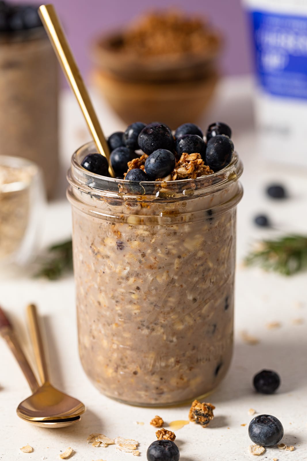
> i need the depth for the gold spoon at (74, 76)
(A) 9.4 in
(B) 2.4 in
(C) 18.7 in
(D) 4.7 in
(C) 18.7 in
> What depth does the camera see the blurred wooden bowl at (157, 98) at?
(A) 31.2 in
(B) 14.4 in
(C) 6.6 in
(A) 31.2 in
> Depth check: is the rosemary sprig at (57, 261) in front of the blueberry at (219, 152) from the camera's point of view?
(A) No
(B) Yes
(A) No
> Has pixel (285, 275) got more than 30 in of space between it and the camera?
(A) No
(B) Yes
(A) No
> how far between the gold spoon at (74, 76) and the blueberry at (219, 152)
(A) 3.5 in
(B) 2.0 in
(A) 3.5 in
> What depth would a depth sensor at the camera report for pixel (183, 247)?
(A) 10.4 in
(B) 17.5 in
(B) 17.5 in
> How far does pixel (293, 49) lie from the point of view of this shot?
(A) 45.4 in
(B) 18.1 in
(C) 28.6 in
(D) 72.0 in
(C) 28.6 in
